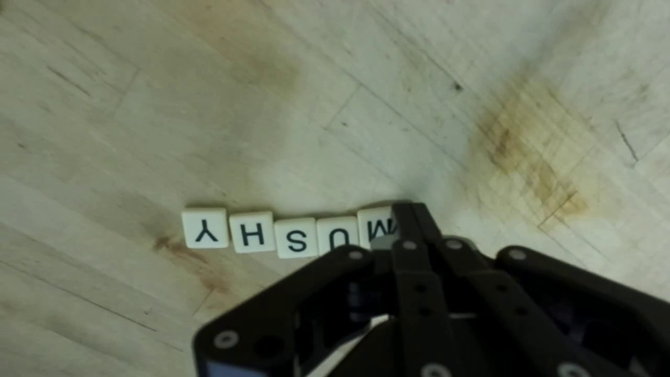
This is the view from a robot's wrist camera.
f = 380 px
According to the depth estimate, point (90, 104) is 14.7 cm from the camera.
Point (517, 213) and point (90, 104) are 18.6 cm apart.
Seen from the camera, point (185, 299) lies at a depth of 18.8 cm.
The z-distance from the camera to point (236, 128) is 15.4 cm.
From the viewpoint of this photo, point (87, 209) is 16.5 cm away.
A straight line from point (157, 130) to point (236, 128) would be 3.1 cm long.
